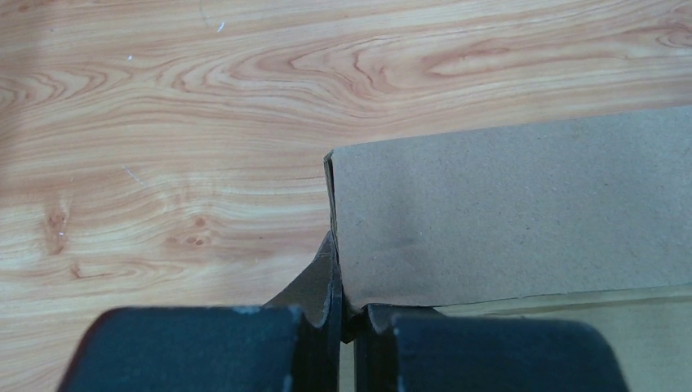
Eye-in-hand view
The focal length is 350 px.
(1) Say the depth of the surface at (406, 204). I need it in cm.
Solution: Approximately 9.0 centimetres
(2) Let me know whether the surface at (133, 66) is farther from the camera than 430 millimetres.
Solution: No
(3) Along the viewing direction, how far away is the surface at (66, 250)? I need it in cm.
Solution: Approximately 20.5 centimetres
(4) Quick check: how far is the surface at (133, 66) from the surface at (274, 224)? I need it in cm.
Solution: Approximately 14.8 centimetres
